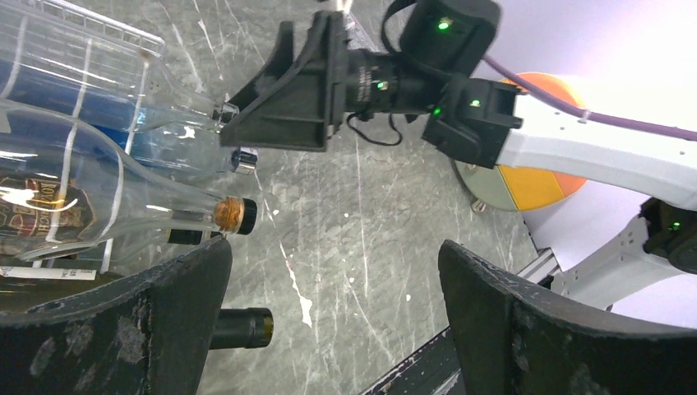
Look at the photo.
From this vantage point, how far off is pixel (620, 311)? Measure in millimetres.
765 millimeters.

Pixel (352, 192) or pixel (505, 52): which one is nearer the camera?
Pixel (352, 192).

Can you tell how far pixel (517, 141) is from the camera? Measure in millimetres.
318 millimeters.

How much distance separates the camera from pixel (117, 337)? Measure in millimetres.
74 millimeters.

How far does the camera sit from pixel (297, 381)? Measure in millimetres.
411 millimeters.

